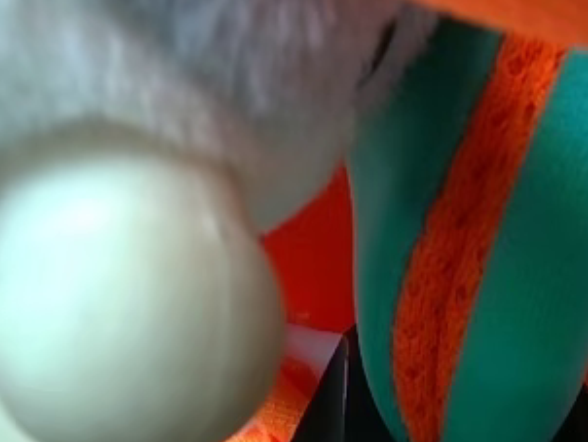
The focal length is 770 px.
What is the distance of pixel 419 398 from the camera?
2.91 inches

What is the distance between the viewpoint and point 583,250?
0.202 ft

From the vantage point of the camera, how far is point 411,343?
0.072m

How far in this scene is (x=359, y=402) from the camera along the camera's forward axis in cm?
8.6

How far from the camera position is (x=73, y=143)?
0.171 feet

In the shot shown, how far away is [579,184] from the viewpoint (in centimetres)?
5.9

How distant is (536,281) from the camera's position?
2.52 inches
